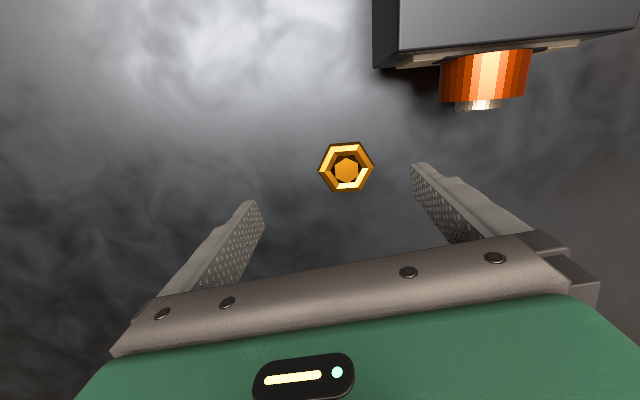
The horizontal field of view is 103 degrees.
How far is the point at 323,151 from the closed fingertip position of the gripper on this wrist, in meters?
0.098

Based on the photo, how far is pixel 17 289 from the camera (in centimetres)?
34.3

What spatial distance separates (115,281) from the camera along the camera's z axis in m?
0.336

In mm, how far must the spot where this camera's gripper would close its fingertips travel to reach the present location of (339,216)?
114

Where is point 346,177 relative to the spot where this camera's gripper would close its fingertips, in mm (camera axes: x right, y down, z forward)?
(17, -21, 72)

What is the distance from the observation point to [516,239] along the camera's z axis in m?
0.067

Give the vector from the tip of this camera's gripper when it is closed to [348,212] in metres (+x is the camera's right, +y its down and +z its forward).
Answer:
(0.023, 0.016, 0.109)

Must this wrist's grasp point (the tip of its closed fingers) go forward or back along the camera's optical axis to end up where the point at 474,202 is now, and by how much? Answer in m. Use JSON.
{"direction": "back", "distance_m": 0.078}

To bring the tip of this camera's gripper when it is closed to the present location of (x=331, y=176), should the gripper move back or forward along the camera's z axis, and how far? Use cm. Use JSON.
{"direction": "forward", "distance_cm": 7.6}

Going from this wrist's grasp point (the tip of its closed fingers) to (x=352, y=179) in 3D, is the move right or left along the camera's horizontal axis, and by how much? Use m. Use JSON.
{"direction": "right", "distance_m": 0.023}

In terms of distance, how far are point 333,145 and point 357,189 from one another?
0.052 m

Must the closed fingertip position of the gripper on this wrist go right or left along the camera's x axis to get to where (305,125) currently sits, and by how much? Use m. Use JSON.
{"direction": "left", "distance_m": 0.024}

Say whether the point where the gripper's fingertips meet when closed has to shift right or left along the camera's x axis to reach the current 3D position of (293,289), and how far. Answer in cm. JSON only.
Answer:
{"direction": "left", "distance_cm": 1.7}

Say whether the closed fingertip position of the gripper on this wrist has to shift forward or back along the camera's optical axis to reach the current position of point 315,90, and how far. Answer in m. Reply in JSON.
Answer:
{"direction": "forward", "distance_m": 0.063}

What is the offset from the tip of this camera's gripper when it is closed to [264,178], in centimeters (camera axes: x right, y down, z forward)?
(-7.0, -2.2, 9.6)

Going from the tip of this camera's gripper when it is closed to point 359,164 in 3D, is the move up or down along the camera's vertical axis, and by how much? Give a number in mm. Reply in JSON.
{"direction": "up", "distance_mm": 34}

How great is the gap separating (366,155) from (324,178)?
0.157 feet

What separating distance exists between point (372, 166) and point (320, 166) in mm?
52

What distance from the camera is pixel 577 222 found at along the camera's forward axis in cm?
29.5

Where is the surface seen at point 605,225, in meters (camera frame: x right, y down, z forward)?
(0.329, 0.029, 0.296)
